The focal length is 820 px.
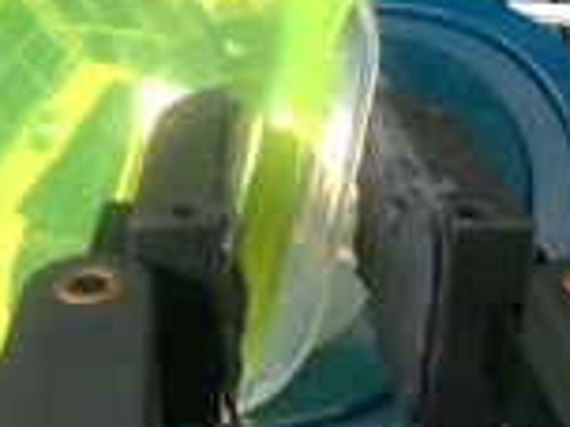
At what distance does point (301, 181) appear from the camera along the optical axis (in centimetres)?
8.9

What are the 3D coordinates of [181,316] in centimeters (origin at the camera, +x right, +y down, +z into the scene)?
(-0.9, 0.9, 7.4)

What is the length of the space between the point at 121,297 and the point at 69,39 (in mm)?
83

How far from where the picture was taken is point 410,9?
0.687 feet

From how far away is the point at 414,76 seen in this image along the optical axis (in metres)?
0.199

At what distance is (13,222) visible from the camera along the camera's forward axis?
5.03 inches

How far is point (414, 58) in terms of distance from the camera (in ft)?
0.662

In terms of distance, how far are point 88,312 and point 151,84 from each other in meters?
0.068

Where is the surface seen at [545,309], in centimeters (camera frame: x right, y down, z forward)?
(2.1, 0.8, 6.9)

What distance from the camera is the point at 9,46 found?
142mm

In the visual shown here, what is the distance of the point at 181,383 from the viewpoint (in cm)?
7.5

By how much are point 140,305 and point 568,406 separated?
0.106 feet

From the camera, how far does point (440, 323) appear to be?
78mm

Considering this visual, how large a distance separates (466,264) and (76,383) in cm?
3.6

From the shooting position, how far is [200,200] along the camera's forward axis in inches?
2.93

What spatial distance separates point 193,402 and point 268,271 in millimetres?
19

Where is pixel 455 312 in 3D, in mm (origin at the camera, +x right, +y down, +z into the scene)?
(15, 9, 77)

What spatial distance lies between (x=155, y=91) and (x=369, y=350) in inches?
2.66
